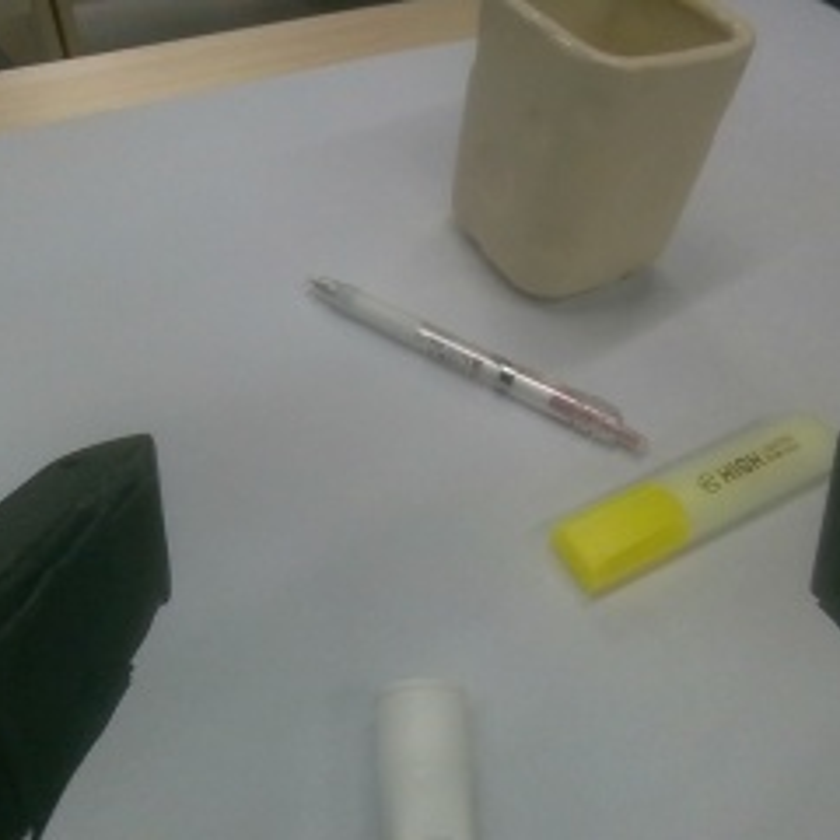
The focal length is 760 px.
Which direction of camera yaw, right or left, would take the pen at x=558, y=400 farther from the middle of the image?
left
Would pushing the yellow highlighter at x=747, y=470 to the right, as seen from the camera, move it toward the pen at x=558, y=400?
no
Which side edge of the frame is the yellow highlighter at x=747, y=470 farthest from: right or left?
left
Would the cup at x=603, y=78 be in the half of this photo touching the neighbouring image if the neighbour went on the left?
no
